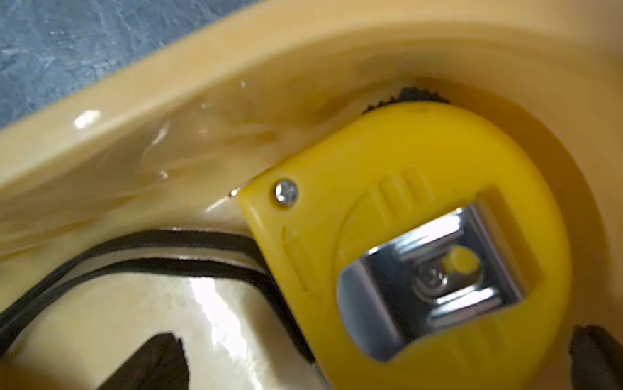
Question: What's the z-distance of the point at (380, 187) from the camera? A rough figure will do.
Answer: 0.09 meters

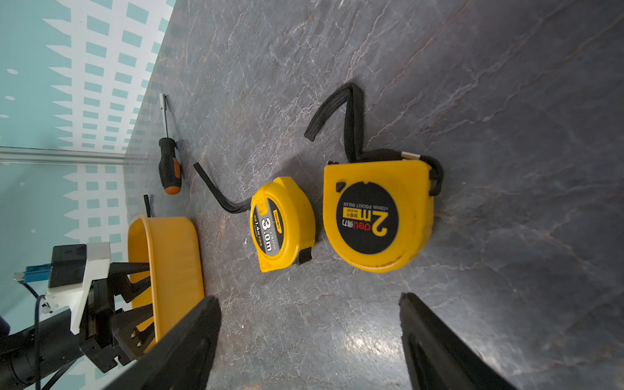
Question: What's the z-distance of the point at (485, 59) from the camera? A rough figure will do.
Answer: 0.10 meters

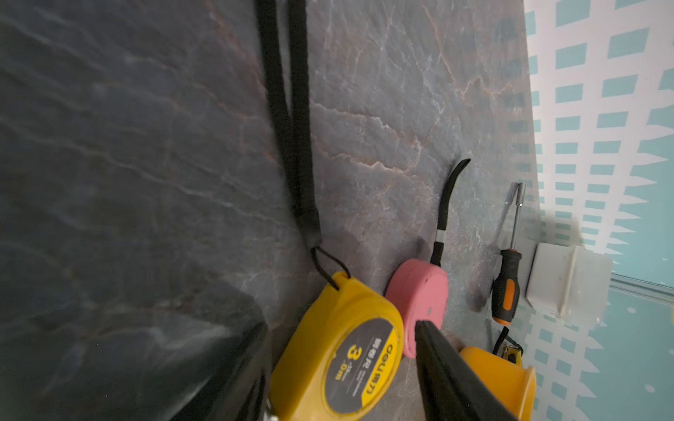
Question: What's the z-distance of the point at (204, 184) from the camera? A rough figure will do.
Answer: 0.08 meters

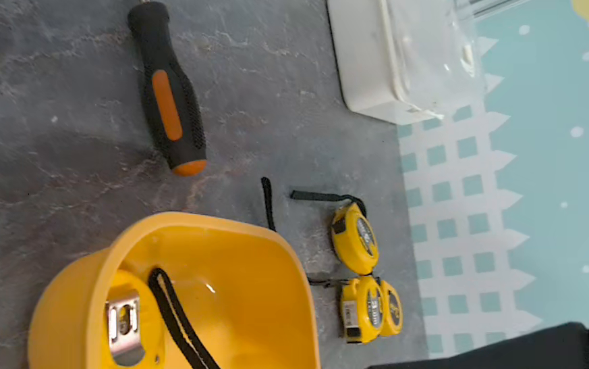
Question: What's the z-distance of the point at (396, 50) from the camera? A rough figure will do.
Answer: 0.54 meters

